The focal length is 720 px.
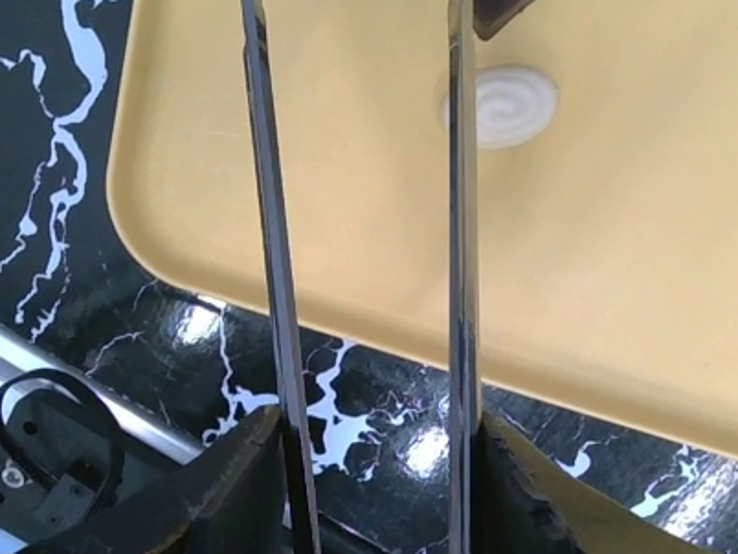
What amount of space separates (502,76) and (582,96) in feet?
0.096

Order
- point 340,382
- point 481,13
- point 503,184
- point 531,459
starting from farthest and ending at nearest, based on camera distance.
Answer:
point 340,382
point 503,184
point 481,13
point 531,459

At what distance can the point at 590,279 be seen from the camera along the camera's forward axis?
0.257 m

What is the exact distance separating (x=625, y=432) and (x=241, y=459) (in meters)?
0.202

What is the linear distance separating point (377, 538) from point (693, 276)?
16.4 cm

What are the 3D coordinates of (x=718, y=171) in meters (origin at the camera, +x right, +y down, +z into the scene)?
(0.119, -0.036, 0.242)

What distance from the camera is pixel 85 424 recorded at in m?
0.295

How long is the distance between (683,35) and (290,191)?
0.141 metres

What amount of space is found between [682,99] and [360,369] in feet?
0.488

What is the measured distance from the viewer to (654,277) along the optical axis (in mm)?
254

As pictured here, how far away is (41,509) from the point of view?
306mm

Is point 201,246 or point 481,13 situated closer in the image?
point 481,13

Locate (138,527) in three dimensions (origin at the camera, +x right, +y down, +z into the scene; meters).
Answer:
(-0.027, 0.030, 0.083)

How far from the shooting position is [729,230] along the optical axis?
24.6 cm

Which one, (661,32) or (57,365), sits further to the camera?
(57,365)

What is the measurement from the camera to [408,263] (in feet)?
0.866

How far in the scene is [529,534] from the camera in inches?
3.67

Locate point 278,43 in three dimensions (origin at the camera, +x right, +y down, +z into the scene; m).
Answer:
(-0.031, -0.079, 0.252)

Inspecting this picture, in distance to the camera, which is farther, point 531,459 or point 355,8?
point 355,8

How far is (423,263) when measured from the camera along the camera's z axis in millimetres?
263

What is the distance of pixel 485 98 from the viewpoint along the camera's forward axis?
23.7 centimetres

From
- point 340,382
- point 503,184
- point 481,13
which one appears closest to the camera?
point 481,13

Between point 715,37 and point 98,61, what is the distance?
0.690 ft
